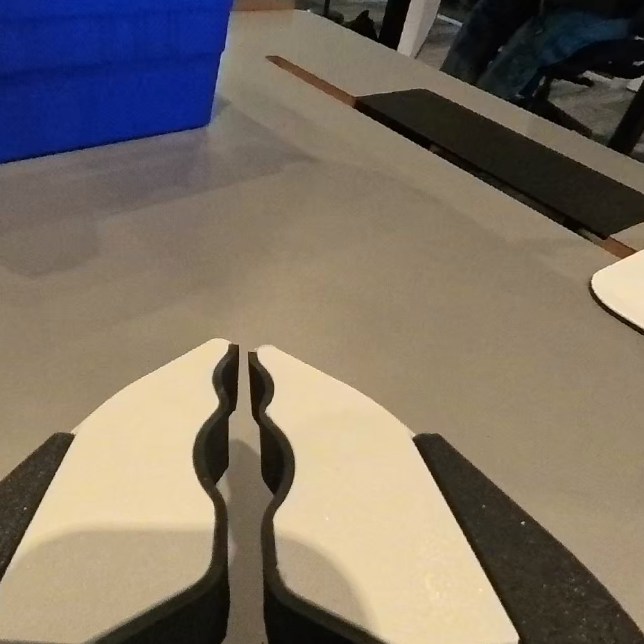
From the lens, point (400, 627) is about 6.2 cm away.
From the viewpoint of this photo, point (189, 497) is 7.7 cm away.
Point (455, 141) has a depth from the camera of 50.1 cm.
Taking depth into account, point (499, 417) and point (367, 203) are 18.5 cm apart.
Straight-line distance, point (581, 537) to point (189, 497): 18.1 cm.
A straight line from point (400, 627) to point (455, 141) would be 48.2 cm long.
The depth at point (367, 203) is 38.5 cm.
